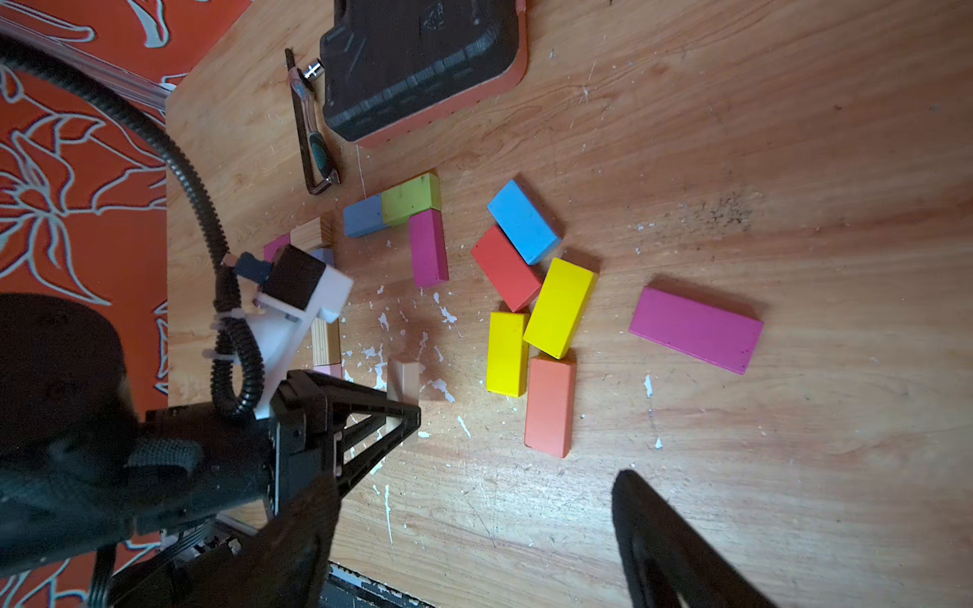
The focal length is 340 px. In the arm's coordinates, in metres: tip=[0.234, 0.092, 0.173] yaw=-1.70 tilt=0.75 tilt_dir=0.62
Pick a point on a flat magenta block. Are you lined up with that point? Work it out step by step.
Flat magenta block: at (695, 329)
Going straight down, the gripper lands at: (606, 389)
Offset right in the image ≈ 0.052 m
Offset up in the image ≈ 0.040 m
Image right, in the arm's axes = (cos(yaw), sin(yaw)) = (cos(-1.70), sin(-1.70)) = (-0.129, -0.992)
Image up, in the arm's axes = (-sin(yaw), cos(yaw)) = (0.992, -0.129)
Move = offset right * image right + offset up * image up = 0.052 * (-0.129, -0.992) + 0.040 * (0.992, -0.129) = (0.033, -0.057) m
Goal = tip + move = (0.234, 0.092) + (0.033, -0.057) = (0.267, 0.035) m
Length of the move = sqrt(0.033^2 + (-0.057)^2) = 0.066 m
Lined up (within 0.02 m)? 0.066 >= 0.02, so no
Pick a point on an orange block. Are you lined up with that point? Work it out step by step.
Orange block: at (551, 403)
Going straight down, the gripper lands at: (606, 389)
Offset right in the image ≈ -0.034 m
Offset up in the image ≈ -0.010 m
Image right, in the arm's axes = (cos(yaw), sin(yaw)) = (cos(-1.70), sin(-1.70)) = (-0.129, -0.992)
Image up, in the arm's axes = (-sin(yaw), cos(yaw)) = (0.992, -0.129)
Move = offset right * image right + offset up * image up = -0.034 * (-0.129, -0.992) + (-0.010) * (0.992, -0.129) = (-0.006, 0.035) m
Goal = tip + move = (0.234, 0.092) + (-0.006, 0.035) = (0.228, 0.127) m
Length of the move = sqrt((-0.006)^2 + 0.035^2) = 0.036 m
Lined up (within 0.02 m)? 0.036 >= 0.02, so no
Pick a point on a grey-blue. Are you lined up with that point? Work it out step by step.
Grey-blue: at (363, 215)
Going straight down, the gripper lands at: (606, 389)
Offset right in the image ≈ -0.229 m
Offset up in the image ≈ 0.143 m
Image right, in the arm's axes = (cos(yaw), sin(yaw)) = (cos(-1.70), sin(-1.70)) = (-0.129, -0.992)
Image up, in the arm's axes = (-sin(yaw), cos(yaw)) = (0.992, -0.129)
Move = offset right * image right + offset up * image up = -0.229 * (-0.129, -0.992) + 0.143 * (0.992, -0.129) = (0.171, 0.209) m
Goal = tip + move = (0.234, 0.092) + (0.171, 0.209) = (0.405, 0.301) m
Length of the move = sqrt(0.171^2 + 0.209^2) = 0.270 m
Lined up (within 0.02 m)? 0.270 >= 0.02, so no
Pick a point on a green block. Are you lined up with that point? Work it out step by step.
Green block: at (410, 198)
Going straight down, the gripper lands at: (606, 389)
Offset right in the image ≈ -0.164 m
Offset up in the image ≈ 0.147 m
Image right, in the arm's axes = (cos(yaw), sin(yaw)) = (cos(-1.70), sin(-1.70)) = (-0.129, -0.992)
Image up, in the arm's axes = (-sin(yaw), cos(yaw)) = (0.992, -0.129)
Move = offset right * image right + offset up * image up = -0.164 * (-0.129, -0.992) + 0.147 * (0.992, -0.129) = (0.167, 0.144) m
Goal = tip + move = (0.234, 0.092) + (0.167, 0.144) = (0.401, 0.236) m
Length of the move = sqrt(0.167^2 + 0.144^2) = 0.221 m
Lined up (within 0.02 m)? 0.221 >= 0.02, so no
